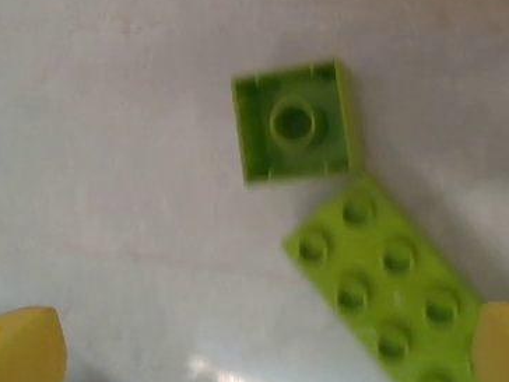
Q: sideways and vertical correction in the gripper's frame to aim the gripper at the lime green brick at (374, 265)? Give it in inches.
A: You'd move 1.2 in to the right and 1.0 in down.
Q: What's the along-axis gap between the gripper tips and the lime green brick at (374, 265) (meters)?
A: About 0.048 m.
